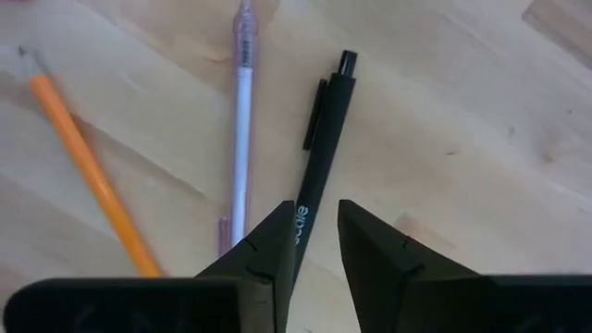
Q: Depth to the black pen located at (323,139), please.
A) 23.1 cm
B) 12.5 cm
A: B
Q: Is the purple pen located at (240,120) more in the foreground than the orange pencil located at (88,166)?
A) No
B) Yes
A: B
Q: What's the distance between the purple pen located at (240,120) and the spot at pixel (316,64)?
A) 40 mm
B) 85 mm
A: A
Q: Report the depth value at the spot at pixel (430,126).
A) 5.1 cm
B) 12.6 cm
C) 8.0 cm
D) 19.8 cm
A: B
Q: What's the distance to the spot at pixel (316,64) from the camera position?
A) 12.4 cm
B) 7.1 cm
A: A
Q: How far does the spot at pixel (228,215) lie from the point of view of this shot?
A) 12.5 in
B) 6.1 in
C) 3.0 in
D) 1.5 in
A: B
